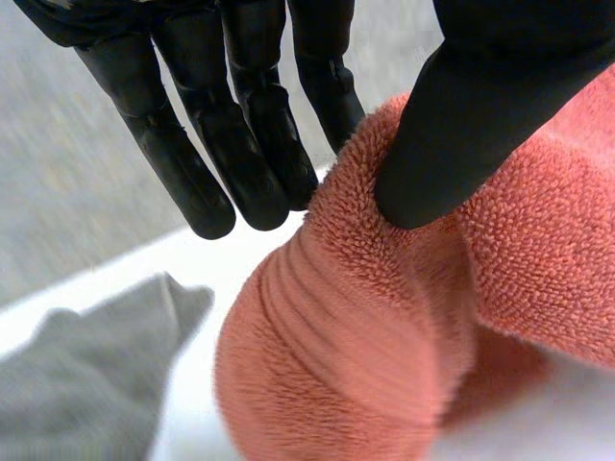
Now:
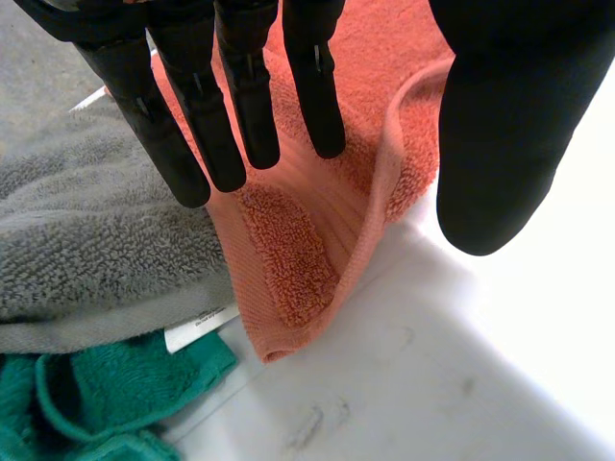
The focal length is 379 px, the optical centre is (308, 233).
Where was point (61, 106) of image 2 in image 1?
[54, 274]
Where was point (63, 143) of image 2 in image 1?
[32, 394]
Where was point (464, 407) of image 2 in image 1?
out of view
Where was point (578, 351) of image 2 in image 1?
out of view
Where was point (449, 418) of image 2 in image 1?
out of view
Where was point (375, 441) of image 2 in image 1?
out of view
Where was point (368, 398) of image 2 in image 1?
out of view
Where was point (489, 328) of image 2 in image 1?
out of view
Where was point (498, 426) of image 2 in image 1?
out of view
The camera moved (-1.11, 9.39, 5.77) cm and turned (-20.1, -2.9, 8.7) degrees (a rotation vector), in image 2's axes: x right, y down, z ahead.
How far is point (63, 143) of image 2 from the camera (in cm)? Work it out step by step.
Same point in image 1: (32, 394)
Lens distortion: small
With the camera's turn undone = (32, 394) rotated by (20.1, 2.9, -8.7) degrees = (98, 283)
Disparity in y = 283 - 143 = 140 px
Pixels from centre = 283 - 233 = 50 px
Depth = (focal length · move down - pixels from centre · move ahead) / disparity = (379 · 9.39 - 50 · 5.77) / 140 = (3558.81 - 288.5) / 140 = 3270.31 / 140 = 23.4 cm
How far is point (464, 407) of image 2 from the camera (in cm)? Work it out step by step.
Same point in image 1: out of view, so can't triangulate
Depth by eye ≈ 12.9 cm
